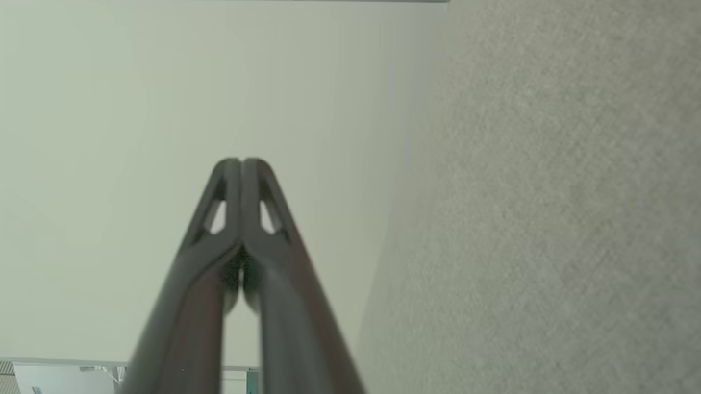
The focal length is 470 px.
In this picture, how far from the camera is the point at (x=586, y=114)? Depth: 8.3 in.
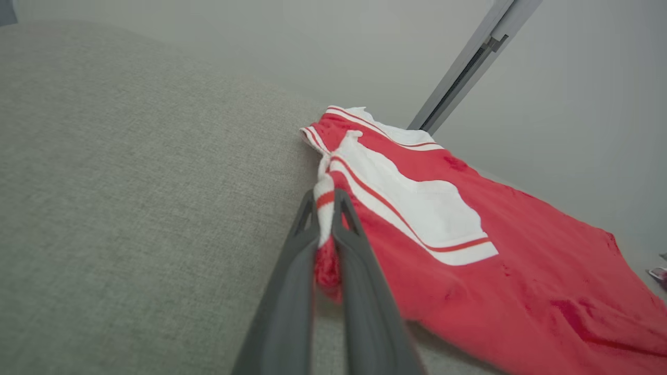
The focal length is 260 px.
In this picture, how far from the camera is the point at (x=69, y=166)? Depth: 5.5 in.
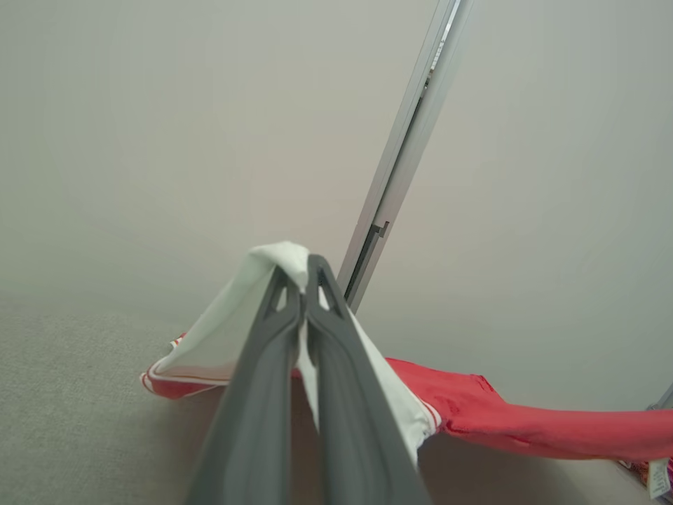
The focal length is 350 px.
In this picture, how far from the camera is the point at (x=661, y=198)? Depth: 31.1 in.
